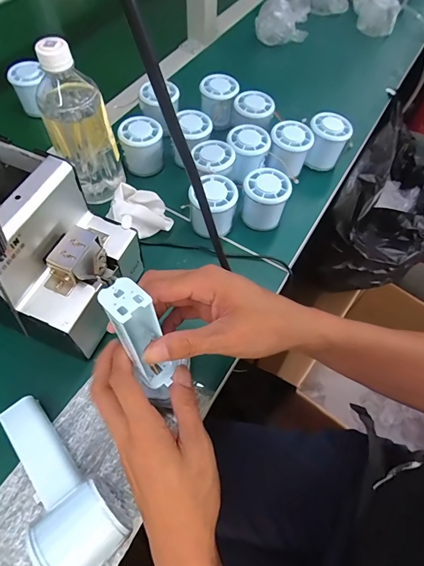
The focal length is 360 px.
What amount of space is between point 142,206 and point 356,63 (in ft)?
2.339

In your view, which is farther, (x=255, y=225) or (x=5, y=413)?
(x=255, y=225)

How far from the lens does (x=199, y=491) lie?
261 mm

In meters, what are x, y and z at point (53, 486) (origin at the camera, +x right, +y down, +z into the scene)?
(-0.127, 0.163, 0.288)

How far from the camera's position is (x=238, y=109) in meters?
0.502

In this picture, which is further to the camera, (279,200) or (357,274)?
(357,274)

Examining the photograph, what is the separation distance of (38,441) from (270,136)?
0.432 metres

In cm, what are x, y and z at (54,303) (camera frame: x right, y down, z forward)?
(-14.1, 1.8, 32.2)

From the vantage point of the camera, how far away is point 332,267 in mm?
767

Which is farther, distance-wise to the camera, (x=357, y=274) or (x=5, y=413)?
(x=357, y=274)

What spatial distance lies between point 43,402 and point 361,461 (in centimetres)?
37.8

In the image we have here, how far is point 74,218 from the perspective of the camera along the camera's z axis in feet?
1.200

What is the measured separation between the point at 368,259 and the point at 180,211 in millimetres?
401

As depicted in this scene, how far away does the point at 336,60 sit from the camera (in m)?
0.848

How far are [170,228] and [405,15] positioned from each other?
702mm

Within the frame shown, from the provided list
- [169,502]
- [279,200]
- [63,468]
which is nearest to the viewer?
[169,502]

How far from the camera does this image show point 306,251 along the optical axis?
2.420ft

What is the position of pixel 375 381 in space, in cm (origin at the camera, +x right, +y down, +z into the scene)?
(15.7, 9.5, 34.6)

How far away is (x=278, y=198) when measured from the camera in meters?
0.417

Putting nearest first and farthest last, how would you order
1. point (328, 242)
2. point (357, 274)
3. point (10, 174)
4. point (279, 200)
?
point (10, 174)
point (279, 200)
point (328, 242)
point (357, 274)

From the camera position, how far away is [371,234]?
2.310 ft

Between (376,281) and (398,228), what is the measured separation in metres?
0.179

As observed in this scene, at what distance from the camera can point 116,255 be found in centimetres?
35.0
